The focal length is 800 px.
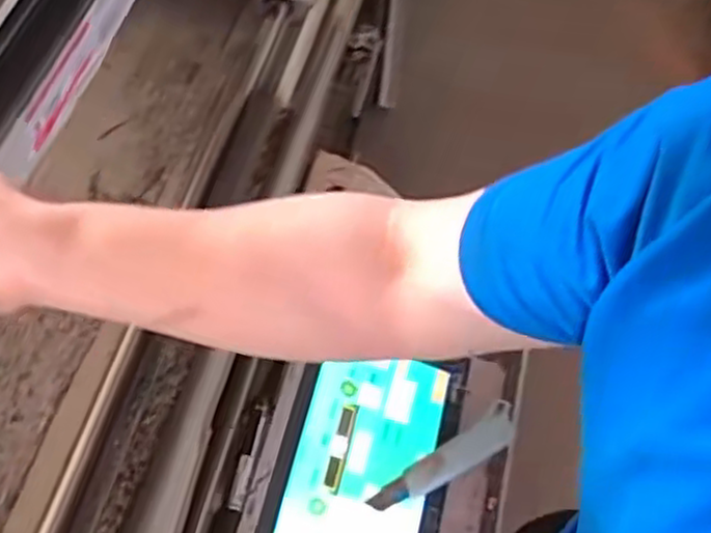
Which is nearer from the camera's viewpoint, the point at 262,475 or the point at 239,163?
the point at 262,475

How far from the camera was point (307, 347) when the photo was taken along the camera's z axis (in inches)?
19.25

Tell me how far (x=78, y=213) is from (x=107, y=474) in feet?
2.230

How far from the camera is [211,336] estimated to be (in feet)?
1.586

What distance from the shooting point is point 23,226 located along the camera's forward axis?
0.472 metres

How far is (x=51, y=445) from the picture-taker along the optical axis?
1114 mm

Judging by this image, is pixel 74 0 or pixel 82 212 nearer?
pixel 82 212

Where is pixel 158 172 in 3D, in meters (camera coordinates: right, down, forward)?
(-0.342, -0.163, 1.368)

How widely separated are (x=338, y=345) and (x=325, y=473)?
28.3cm

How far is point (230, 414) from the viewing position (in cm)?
74.1

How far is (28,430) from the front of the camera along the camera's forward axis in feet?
3.707

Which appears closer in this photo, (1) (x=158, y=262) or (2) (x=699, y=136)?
(2) (x=699, y=136)

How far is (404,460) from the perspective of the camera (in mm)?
746

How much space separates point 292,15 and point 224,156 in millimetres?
327

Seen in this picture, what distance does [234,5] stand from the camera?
145.7 cm

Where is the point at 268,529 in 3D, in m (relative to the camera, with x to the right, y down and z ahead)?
(-0.076, 0.228, 0.685)

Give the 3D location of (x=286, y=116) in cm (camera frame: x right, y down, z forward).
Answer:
(-12.5, -27.3, 145.1)

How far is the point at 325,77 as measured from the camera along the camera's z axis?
1765 mm

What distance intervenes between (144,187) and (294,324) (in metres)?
0.976

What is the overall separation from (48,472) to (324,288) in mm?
791

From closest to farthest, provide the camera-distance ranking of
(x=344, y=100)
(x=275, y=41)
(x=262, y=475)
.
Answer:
1. (x=262, y=475)
2. (x=275, y=41)
3. (x=344, y=100)

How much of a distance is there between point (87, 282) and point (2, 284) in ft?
0.189

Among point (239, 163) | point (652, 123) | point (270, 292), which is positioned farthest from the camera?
point (239, 163)
